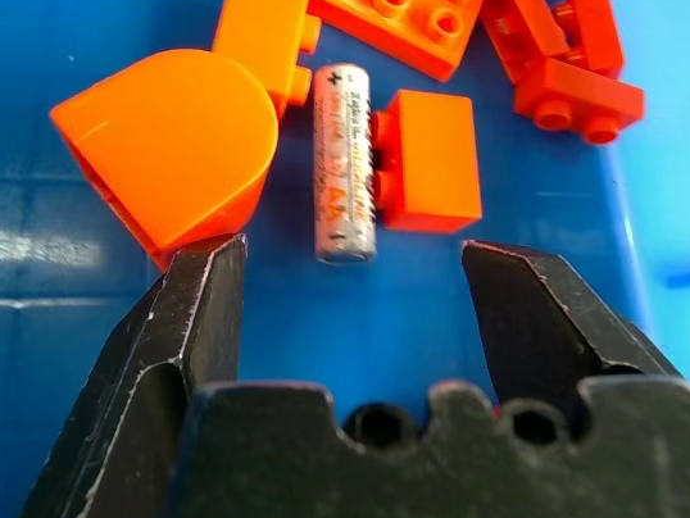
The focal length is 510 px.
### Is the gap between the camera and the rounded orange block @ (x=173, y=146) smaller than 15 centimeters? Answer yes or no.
yes

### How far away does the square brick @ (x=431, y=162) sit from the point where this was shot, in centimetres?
12.6 centimeters

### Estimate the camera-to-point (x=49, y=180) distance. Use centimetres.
11.3 centimeters

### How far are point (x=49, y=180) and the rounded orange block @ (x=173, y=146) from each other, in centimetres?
4.4 centimeters

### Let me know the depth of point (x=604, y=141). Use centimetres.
14.6 centimeters

